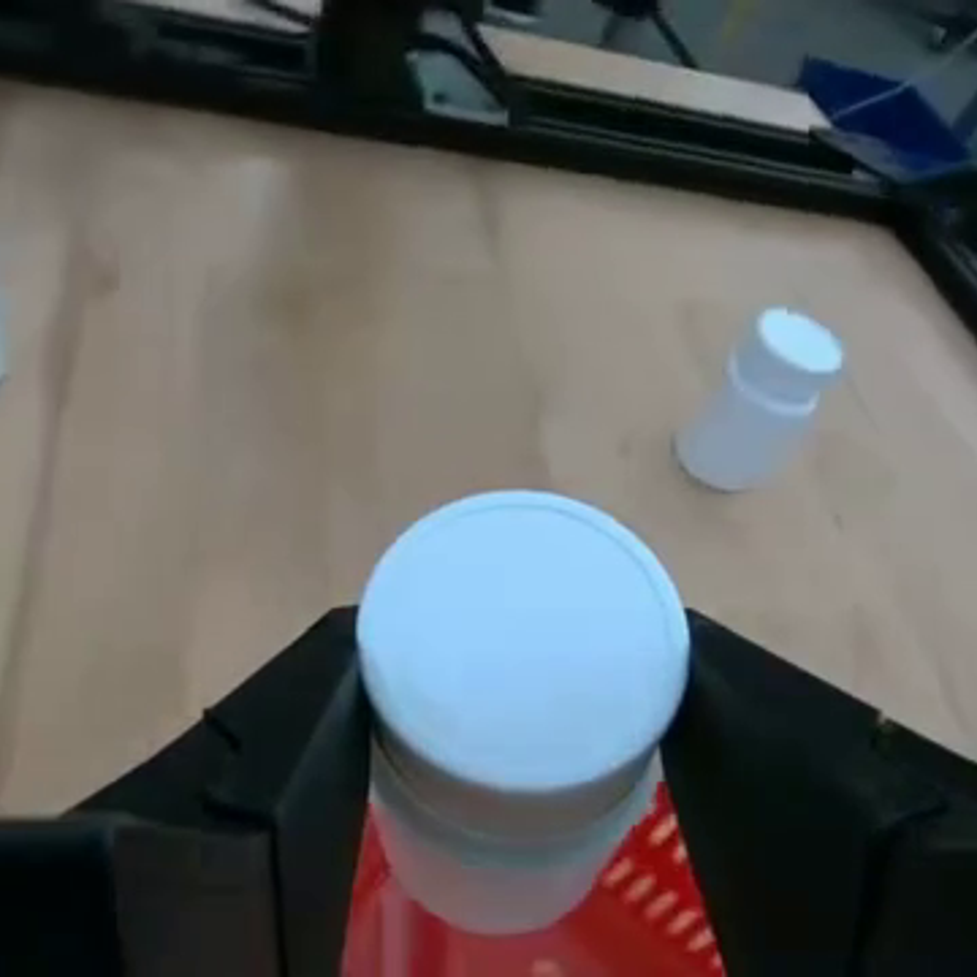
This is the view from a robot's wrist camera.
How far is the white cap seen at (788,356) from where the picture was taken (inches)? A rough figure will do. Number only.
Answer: 13
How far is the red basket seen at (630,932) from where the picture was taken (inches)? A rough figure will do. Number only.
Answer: 9
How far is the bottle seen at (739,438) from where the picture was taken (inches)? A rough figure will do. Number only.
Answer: 14
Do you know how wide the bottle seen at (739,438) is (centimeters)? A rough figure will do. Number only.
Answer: 4
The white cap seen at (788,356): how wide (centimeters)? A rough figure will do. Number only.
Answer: 3
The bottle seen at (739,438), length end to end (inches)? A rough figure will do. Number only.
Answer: 3
